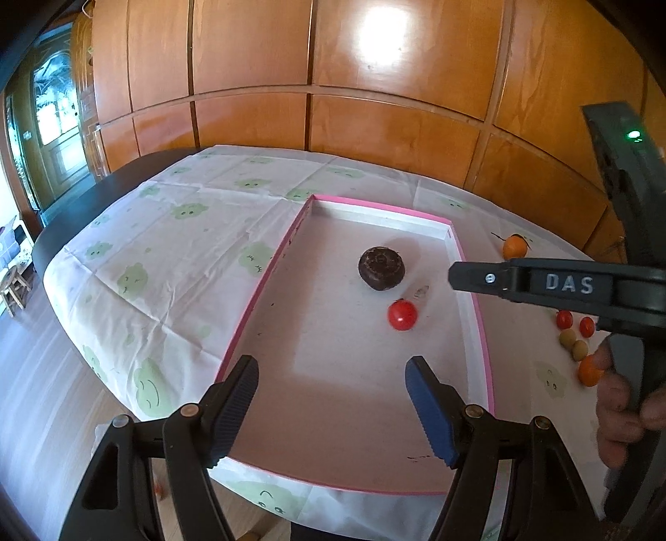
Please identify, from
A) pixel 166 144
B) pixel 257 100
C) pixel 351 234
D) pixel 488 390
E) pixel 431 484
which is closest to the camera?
pixel 431 484

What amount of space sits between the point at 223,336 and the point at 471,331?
8.43 inches

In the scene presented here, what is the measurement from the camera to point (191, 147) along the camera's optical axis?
0.623m

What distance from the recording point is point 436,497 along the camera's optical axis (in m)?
0.123

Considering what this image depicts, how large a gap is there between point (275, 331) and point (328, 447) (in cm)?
10.1

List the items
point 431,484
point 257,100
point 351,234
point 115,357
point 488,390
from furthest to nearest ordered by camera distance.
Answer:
point 257,100 → point 351,234 → point 115,357 → point 488,390 → point 431,484

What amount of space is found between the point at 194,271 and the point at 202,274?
0.036 feet

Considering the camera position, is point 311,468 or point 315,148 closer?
point 311,468

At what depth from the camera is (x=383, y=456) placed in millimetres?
143

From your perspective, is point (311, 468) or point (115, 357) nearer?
point (311, 468)

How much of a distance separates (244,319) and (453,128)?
515 mm

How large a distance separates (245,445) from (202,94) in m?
0.791

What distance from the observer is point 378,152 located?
1.622 feet

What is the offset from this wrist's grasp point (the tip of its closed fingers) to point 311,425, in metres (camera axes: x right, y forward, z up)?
(-0.013, 0.025, -0.057)

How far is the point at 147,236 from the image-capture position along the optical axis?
0.963ft

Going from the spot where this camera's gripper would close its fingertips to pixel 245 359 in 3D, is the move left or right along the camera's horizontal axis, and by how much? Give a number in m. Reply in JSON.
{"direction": "left", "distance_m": 0.038}

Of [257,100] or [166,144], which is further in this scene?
[166,144]

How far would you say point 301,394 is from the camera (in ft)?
0.561

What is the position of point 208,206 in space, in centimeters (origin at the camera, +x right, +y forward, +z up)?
(-18.7, 34.4, 12.8)

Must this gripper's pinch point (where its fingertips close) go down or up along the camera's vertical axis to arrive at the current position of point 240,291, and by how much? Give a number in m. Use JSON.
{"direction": "up", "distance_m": 0.034}

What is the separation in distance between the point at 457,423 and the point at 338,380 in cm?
12.1

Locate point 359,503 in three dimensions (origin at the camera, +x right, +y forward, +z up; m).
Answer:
(0.019, 0.126, -0.142)

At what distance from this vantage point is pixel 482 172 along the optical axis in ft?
1.426

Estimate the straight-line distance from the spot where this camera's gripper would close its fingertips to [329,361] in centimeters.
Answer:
6.3

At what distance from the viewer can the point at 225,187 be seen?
0.386 metres

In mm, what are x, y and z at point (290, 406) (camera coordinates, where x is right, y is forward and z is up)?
(-28, 164, -81)

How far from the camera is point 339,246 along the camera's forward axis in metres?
0.284
